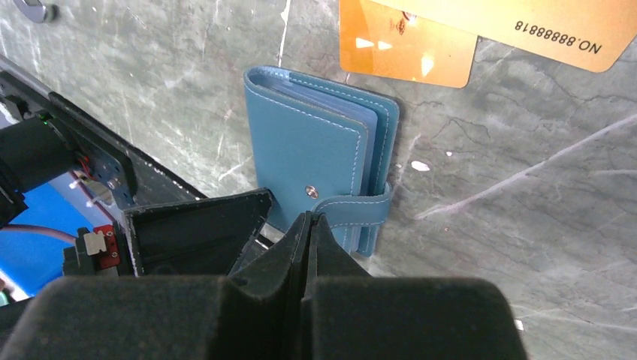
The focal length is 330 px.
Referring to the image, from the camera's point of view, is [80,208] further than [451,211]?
Yes

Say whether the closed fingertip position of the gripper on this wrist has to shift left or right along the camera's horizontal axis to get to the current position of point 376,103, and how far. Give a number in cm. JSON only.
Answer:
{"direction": "right", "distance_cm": 2.8}

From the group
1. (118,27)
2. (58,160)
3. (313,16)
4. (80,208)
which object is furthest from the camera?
(80,208)

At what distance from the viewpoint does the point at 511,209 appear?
0.463ft

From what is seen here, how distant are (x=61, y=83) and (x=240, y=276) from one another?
1.119 ft

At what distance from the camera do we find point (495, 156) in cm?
13.2

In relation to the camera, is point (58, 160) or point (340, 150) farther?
point (58, 160)

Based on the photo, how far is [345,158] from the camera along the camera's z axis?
14.5cm

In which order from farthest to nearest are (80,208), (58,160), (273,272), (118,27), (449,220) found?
(80,208)
(58,160)
(118,27)
(449,220)
(273,272)

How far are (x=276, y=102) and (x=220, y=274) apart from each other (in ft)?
0.31

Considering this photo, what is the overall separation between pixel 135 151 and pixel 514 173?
30.7cm

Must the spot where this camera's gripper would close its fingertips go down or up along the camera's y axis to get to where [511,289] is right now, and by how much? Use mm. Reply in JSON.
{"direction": "down", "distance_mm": 38}

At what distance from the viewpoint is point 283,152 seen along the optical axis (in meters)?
0.17

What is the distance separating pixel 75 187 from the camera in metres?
0.45

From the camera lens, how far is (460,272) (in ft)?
0.58

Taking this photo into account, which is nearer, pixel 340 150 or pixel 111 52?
pixel 340 150

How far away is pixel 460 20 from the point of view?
0.11 meters

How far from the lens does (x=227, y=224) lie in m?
0.18

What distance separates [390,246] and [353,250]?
0.87 inches

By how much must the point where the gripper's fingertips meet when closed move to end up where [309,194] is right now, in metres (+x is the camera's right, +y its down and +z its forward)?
(-0.002, -0.010, 0.027)

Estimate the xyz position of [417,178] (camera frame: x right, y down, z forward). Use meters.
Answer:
(0.045, 0.000, 0.158)

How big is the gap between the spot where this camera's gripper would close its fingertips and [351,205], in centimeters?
1.9

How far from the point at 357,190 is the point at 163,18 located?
0.494 ft

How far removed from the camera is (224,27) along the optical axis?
0.17 m

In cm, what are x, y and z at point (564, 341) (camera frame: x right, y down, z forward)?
(12.3, 8.4, 16.6)

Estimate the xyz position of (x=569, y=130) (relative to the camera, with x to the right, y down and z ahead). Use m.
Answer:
(0.086, -0.017, 0.114)

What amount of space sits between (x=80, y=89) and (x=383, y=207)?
0.983 feet
